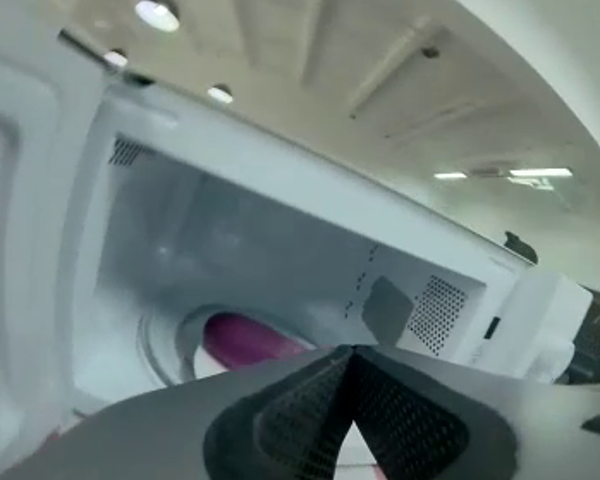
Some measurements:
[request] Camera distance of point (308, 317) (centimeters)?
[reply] 42.0
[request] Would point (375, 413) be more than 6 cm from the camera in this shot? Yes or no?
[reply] yes
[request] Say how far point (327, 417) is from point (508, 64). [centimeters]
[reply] 185.6
